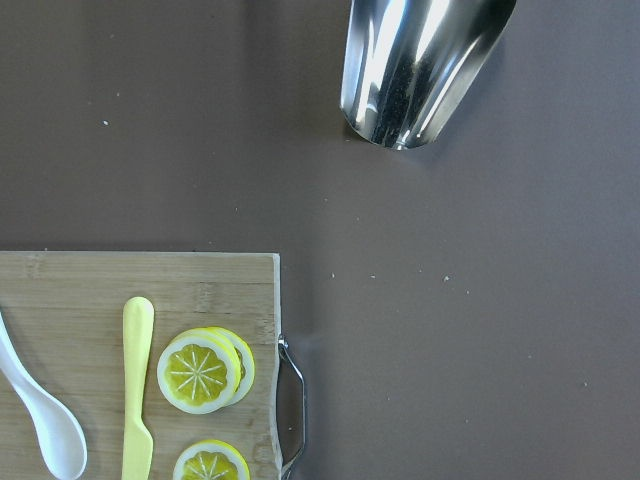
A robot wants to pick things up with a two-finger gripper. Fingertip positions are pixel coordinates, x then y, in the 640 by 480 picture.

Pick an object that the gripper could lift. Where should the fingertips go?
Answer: [[167, 326], [248, 412]]

